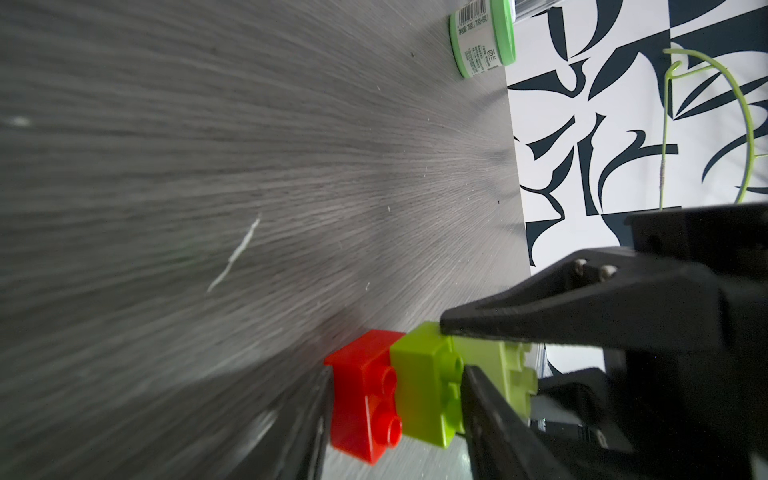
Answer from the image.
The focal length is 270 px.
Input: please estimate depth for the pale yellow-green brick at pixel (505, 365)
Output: 3.6 inches
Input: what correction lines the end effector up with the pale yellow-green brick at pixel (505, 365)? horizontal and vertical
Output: Right: 1.6 inches, then up: 0.3 inches
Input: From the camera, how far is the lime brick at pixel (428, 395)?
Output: 3.5 inches
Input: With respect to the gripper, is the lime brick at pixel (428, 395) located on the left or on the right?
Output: Right
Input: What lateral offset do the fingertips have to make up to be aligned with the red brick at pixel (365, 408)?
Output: Left: 0.3 inches
